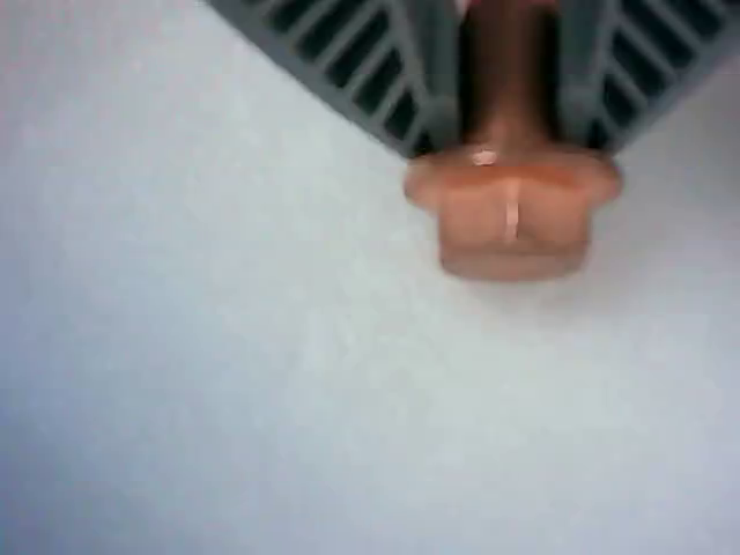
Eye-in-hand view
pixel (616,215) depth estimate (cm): 15
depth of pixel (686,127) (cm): 14
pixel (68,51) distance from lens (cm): 16
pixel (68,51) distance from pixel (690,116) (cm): 18
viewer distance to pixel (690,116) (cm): 14
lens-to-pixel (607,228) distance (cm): 16
